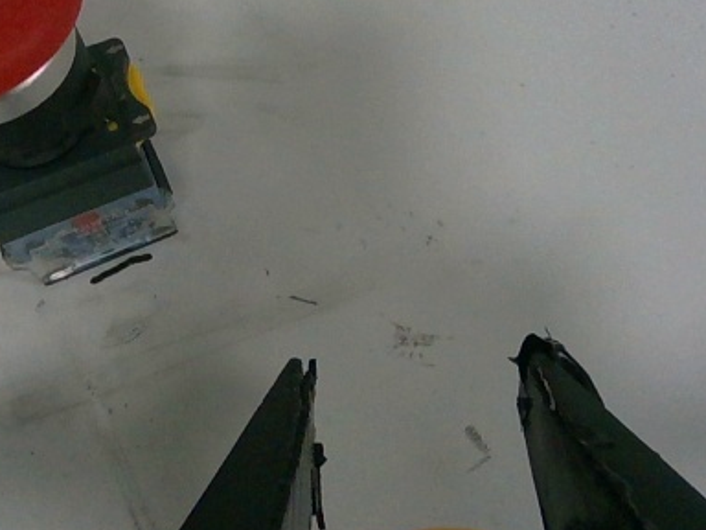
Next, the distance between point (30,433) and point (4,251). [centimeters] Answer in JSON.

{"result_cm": 3.8}

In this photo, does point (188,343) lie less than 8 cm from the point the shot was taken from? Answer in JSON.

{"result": false}

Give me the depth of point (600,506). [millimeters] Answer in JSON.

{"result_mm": 78}

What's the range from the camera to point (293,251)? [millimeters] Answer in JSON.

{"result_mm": 166}

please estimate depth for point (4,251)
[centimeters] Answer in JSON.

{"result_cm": 14.1}

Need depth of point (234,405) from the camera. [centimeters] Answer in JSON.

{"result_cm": 15.4}

